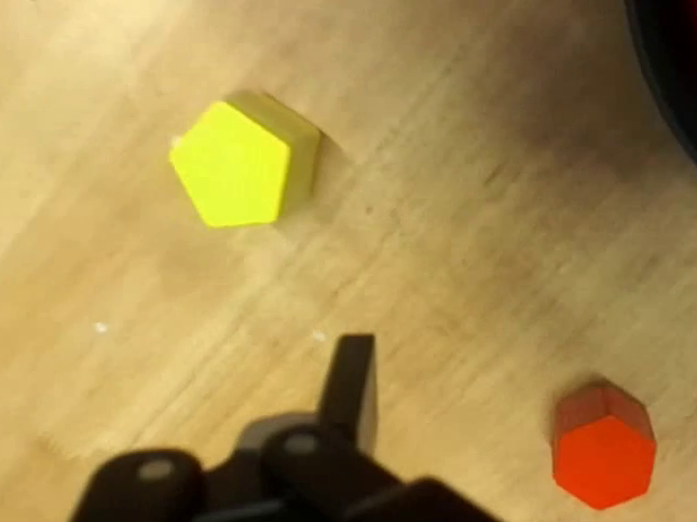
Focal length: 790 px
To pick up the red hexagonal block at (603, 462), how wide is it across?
Probably around 3.7 centimeters.

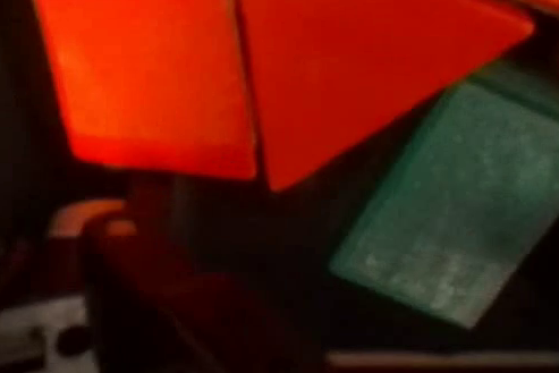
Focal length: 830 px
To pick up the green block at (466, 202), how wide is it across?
Probably around 2.7 centimeters.

